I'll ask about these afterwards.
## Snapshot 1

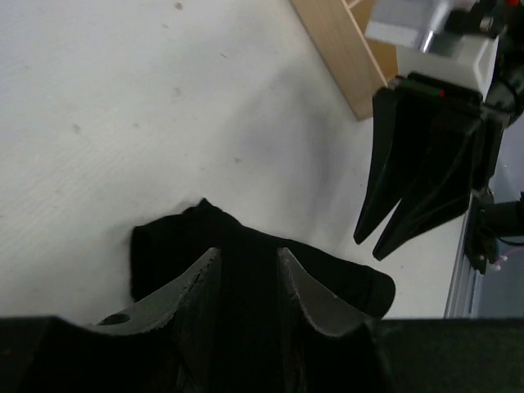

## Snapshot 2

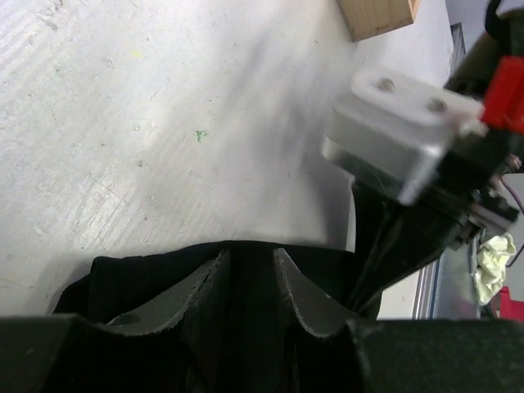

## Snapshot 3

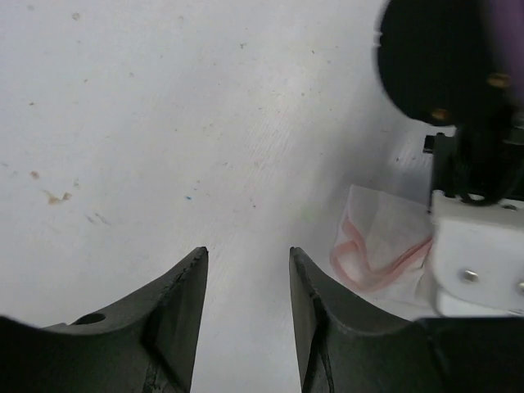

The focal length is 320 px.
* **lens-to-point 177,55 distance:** 31.5 centimetres
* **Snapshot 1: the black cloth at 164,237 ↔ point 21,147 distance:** 9.0 centimetres
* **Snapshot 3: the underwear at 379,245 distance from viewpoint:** 30.4 centimetres
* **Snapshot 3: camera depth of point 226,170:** 30.8 centimetres
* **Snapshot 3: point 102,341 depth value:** 4.8 centimetres
